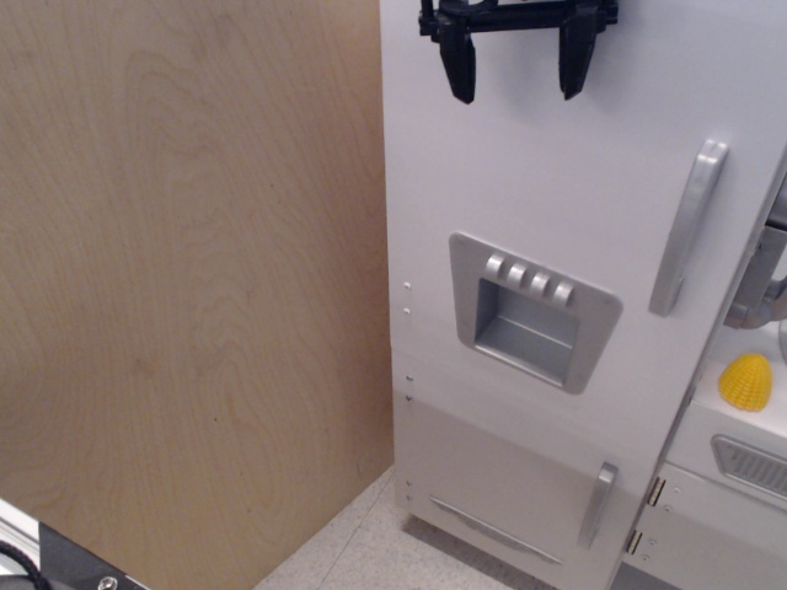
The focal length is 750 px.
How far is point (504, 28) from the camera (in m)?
0.388
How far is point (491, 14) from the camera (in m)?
0.383
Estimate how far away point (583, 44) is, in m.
0.380
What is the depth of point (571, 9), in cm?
37.6
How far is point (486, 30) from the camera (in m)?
0.390
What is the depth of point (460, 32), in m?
0.382
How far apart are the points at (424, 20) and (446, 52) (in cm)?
2.0
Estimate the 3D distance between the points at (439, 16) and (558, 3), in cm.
6.1
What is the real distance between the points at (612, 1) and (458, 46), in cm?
8.0
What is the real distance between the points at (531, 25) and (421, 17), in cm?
5.7
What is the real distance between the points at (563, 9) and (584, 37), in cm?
1.8
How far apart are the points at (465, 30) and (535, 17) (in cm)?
3.7
